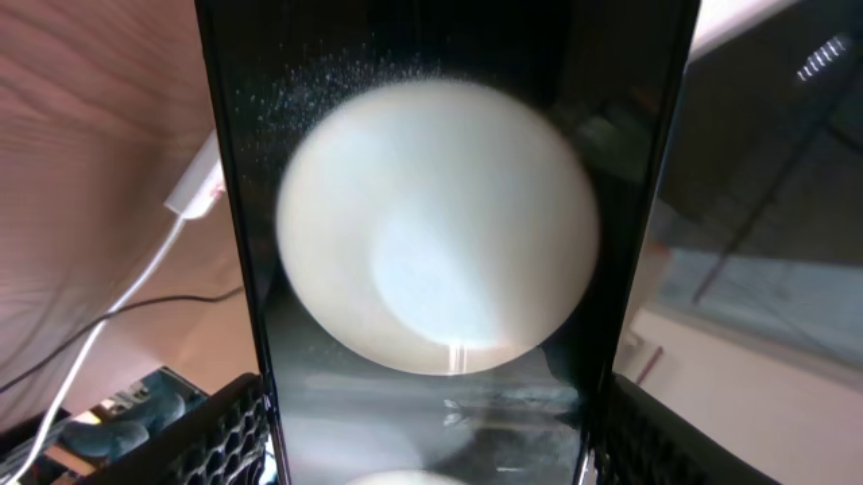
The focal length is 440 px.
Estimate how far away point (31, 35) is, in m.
0.243
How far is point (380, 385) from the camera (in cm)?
9.1
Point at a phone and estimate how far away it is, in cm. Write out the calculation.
Location: (432, 243)
Edges: (237, 242), (639, 242)
Apparent size = 639 - 237 = 402 px
Real size ≈ 7.2 cm
Depth = focal length · real size / apparent size = 440 · 7.2 / 402 = 7.9 cm
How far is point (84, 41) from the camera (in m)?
0.273
